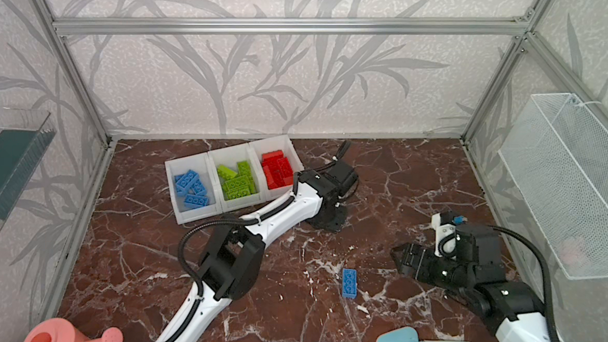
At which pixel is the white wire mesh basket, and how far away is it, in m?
(583, 213), 0.802 m
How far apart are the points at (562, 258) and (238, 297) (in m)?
0.629
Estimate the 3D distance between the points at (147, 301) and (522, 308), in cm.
74.7
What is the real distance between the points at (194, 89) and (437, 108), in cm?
75.8
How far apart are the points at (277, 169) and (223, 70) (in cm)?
32.3
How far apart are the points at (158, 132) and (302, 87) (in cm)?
49.9
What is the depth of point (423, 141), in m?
1.229
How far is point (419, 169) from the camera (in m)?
1.155
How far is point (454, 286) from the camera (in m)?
0.664
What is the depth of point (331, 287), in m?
0.915
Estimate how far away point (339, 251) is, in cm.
97.5
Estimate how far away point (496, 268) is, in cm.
60.9
